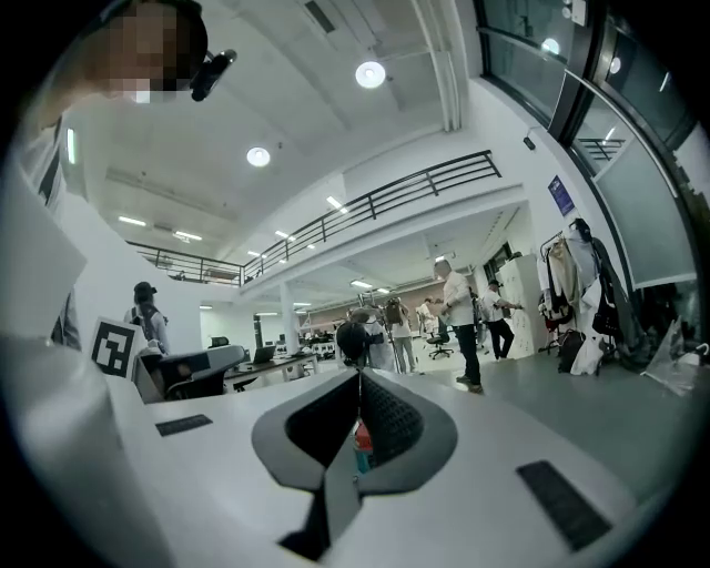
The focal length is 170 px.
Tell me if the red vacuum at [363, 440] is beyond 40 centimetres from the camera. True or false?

True.

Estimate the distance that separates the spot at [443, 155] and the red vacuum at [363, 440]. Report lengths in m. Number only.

4.380

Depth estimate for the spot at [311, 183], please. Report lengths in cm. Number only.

392.7

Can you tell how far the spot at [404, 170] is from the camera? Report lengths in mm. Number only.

3044

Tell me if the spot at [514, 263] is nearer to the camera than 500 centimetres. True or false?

True.

